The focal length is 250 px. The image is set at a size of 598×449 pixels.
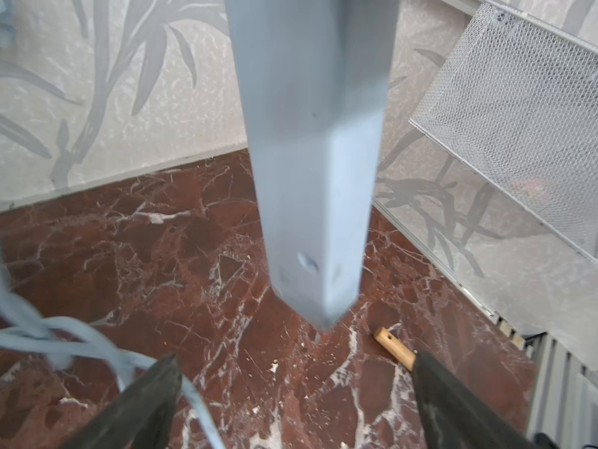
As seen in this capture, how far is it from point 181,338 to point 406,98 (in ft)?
2.060

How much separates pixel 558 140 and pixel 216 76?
60.5 centimetres

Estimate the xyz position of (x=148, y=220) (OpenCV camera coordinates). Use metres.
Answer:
(-0.253, -0.006, 0.416)

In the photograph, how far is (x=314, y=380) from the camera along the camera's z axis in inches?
13.84

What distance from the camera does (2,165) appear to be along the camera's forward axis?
35.1 cm

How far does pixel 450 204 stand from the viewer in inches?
23.29

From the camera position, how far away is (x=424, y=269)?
546 mm

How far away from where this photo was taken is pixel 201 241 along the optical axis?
42.3cm

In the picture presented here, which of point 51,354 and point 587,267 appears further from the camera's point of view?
point 587,267

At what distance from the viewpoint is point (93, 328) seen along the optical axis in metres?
0.308

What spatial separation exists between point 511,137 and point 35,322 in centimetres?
76.0

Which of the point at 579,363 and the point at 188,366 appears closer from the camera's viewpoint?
the point at 188,366

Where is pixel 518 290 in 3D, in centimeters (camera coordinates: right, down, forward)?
(47.7, 13.5, 55.2)

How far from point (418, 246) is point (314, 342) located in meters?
0.343

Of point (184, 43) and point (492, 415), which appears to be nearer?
point (492, 415)

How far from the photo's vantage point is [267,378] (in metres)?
0.335

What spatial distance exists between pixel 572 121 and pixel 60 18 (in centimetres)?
73.1

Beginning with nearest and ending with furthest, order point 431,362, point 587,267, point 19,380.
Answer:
1. point 431,362
2. point 19,380
3. point 587,267

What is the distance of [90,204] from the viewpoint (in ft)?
1.317

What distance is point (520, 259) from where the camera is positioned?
53.1 centimetres

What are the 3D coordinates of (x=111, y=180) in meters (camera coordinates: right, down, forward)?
(-0.335, -0.073, 0.443)

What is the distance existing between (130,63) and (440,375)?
50.4 centimetres

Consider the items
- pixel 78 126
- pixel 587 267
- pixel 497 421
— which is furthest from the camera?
pixel 587 267
